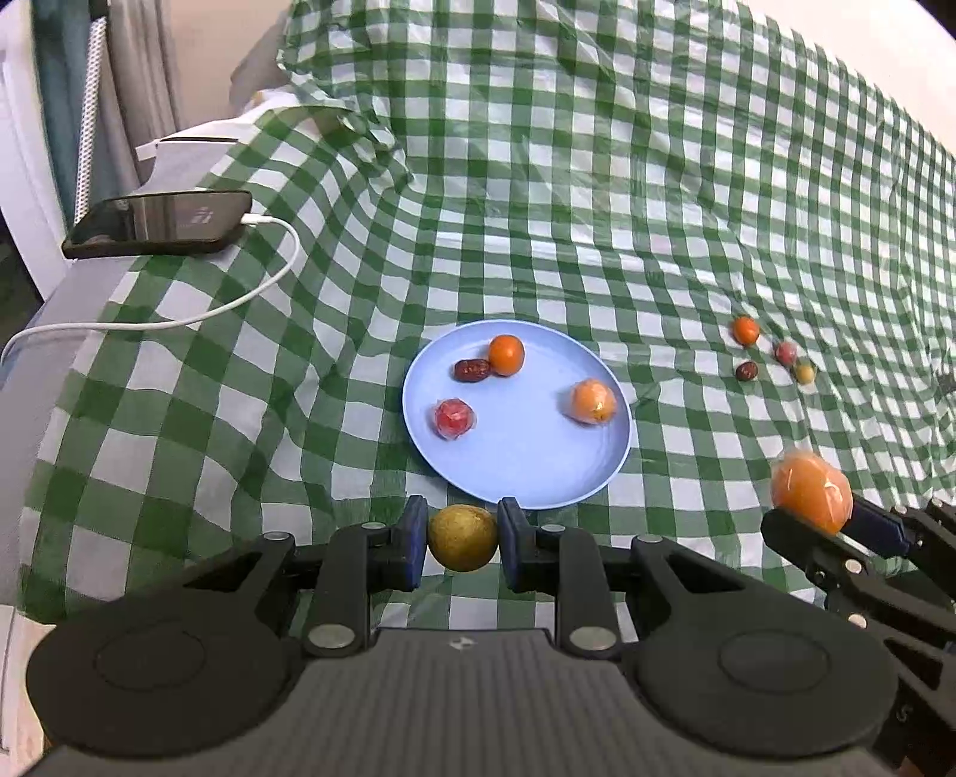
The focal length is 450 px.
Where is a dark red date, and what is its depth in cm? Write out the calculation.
Pixel: (472, 371)
Edge pixels: (452, 372), (491, 369)
Span in pixels = √((491 − 452)² + (372 − 369)²) = 39 px
Real span ≈ 3.5 cm
Depth = focal length × real span ÷ span in pixels = 450 × 3.5 ÷ 39 = 40.4 cm
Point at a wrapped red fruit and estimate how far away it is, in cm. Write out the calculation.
Pixel: (453, 419)
Edge pixels: (436, 432), (467, 404)
Span in pixels = √((467 − 436)² + (432 − 404)²) = 42 px
Real span ≈ 3.4 cm
Depth = focal length × real span ÷ span in pixels = 450 × 3.4 ÷ 42 = 36.4 cm
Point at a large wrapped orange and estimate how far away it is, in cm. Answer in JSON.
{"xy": [811, 491], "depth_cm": 13.3}
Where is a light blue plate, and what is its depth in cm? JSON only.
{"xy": [526, 473], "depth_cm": 35.2}
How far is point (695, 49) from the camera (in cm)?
44.0
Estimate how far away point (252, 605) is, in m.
0.064
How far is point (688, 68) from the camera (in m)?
0.461
